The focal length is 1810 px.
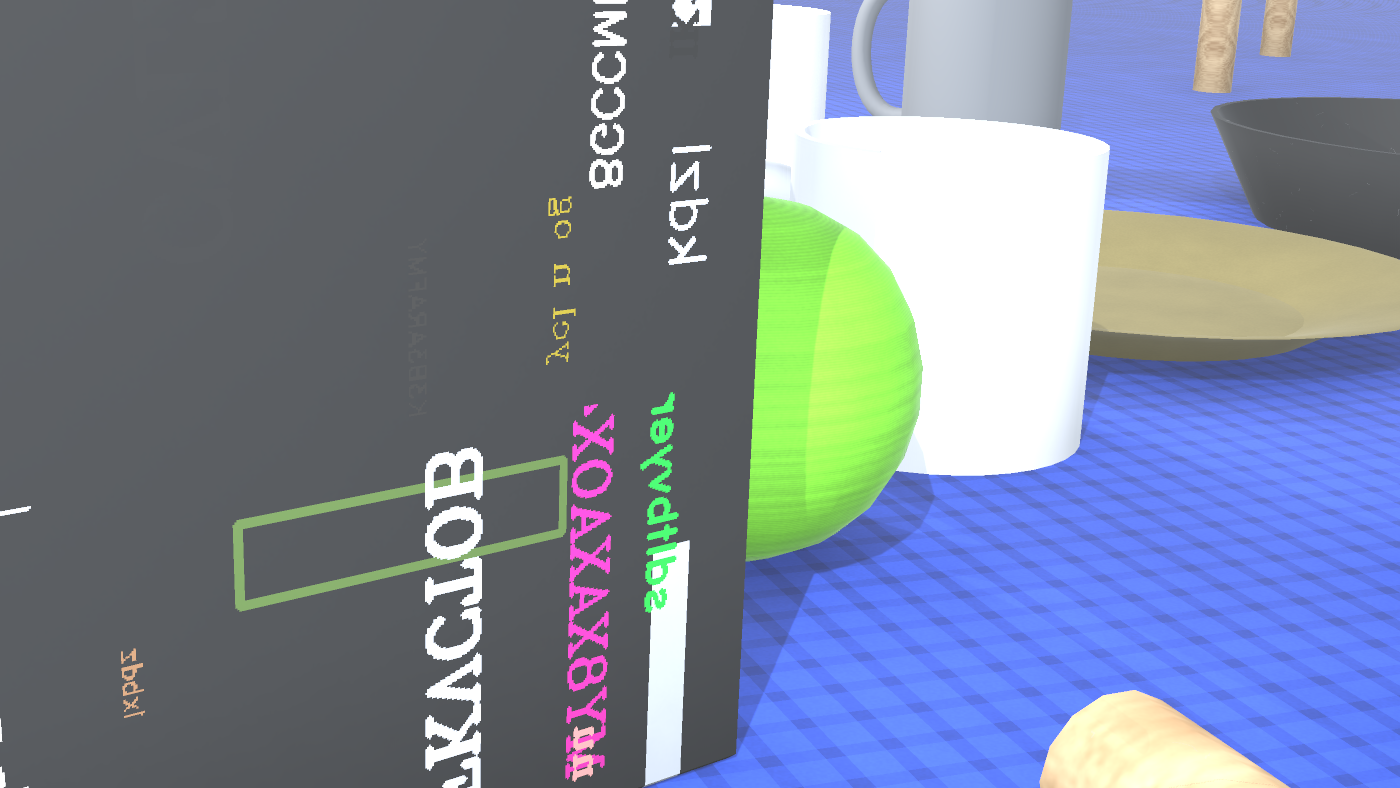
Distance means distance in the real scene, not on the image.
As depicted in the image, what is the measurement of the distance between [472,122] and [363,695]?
0.078 m

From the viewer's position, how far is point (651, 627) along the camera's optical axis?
276 mm

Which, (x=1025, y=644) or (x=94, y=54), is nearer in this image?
(x=94, y=54)

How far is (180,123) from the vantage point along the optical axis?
210 mm

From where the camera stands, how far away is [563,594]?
26.3 centimetres

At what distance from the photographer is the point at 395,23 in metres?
0.224

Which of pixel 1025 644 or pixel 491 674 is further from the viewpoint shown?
pixel 1025 644

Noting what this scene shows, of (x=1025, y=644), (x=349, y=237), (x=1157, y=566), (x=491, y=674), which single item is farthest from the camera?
(x=1157, y=566)

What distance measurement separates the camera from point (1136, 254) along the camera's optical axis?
2.240 ft

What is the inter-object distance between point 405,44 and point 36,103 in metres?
0.047

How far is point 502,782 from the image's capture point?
0.264 m

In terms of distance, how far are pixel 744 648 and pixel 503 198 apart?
0.414ft

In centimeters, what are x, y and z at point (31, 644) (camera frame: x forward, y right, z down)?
(21.3, -7.9, 3.0)

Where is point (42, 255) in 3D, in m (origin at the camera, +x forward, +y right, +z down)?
(0.203, -0.074, -0.016)

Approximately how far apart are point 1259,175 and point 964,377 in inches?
15.62

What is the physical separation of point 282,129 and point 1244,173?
0.650 metres

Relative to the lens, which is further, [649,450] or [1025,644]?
[1025,644]

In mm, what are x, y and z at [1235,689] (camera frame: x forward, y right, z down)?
(328, 97, 54)

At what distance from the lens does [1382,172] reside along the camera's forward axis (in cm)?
71.4

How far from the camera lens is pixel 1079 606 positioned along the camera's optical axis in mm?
364

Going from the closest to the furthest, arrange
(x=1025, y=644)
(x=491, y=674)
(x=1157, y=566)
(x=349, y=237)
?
(x=349, y=237)
(x=491, y=674)
(x=1025, y=644)
(x=1157, y=566)

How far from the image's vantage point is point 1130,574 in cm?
38.2

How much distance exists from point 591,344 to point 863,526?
0.529 ft
